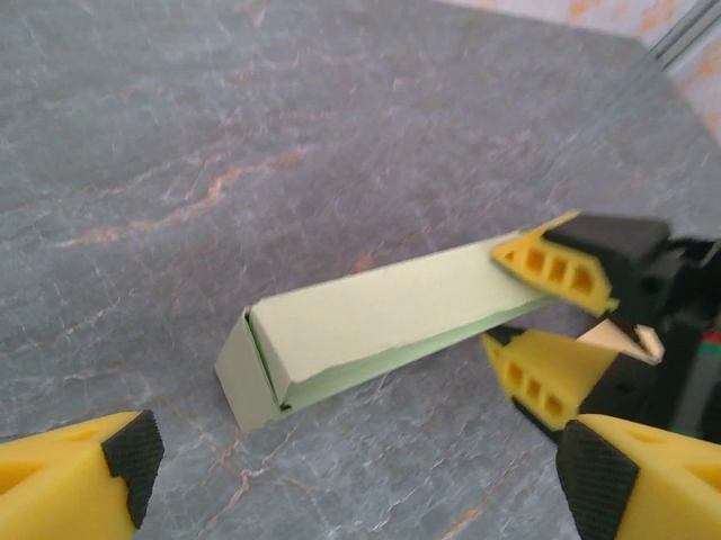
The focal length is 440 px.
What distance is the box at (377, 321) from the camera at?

around 16.8 cm

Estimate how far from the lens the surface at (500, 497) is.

around 26.5 cm

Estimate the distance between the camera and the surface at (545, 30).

around 57.8 cm

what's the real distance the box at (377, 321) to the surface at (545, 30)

around 58.3 cm

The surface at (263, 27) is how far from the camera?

around 39.8 cm

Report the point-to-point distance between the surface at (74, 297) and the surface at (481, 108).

around 39.2 cm

